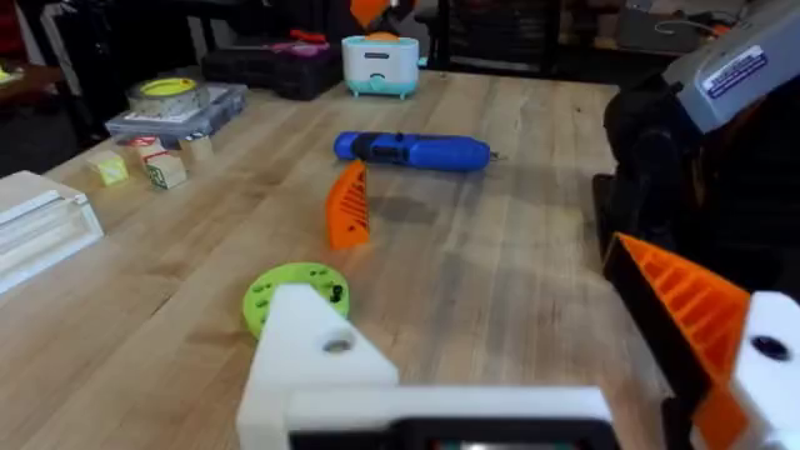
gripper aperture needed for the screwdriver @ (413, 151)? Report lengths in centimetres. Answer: 4.2 centimetres
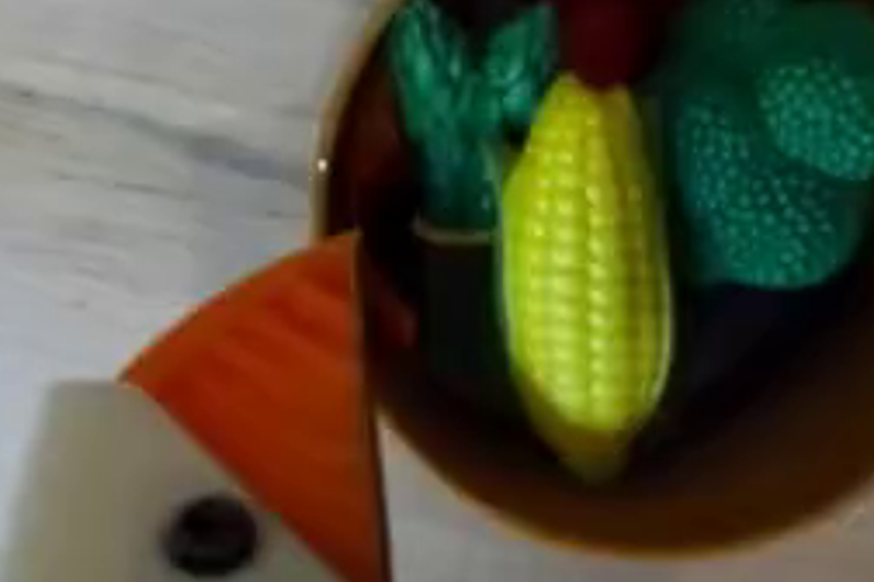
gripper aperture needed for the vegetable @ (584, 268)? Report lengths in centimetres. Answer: 3.2 centimetres
